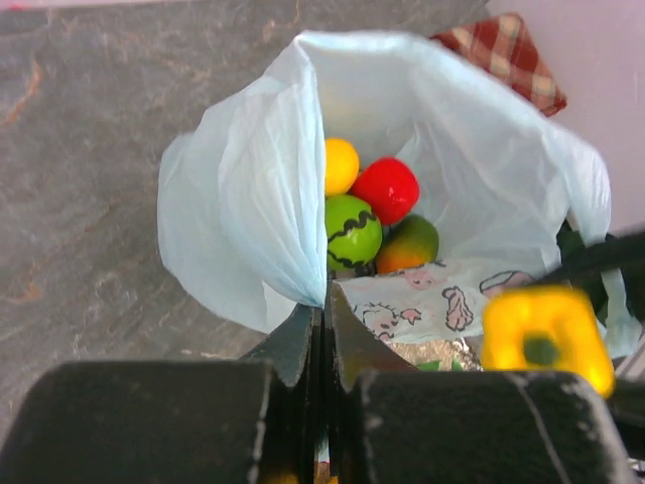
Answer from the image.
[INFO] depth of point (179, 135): 16.5 inches.
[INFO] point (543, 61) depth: 29.7 inches.
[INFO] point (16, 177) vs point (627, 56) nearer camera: Point (16, 177).
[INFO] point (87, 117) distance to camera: 15.2 inches.
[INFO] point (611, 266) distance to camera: 8.9 inches.
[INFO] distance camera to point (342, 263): 16.3 inches.
